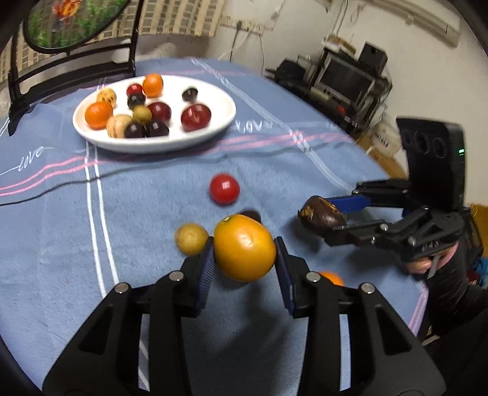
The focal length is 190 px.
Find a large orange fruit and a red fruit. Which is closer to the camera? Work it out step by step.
Large orange fruit: at (244, 251), depth ~ 9.7 cm
Red fruit: at (224, 189), depth ~ 17.1 cm
Compare the depths: 9.7 < 17.1
Closer to the camera: large orange fruit
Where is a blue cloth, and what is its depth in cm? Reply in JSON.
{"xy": [152, 198], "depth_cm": 16.3}
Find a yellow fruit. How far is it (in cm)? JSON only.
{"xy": [191, 238], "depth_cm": 12.7}
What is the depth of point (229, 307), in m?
0.119
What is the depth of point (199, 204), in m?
0.176
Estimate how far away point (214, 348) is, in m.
0.094
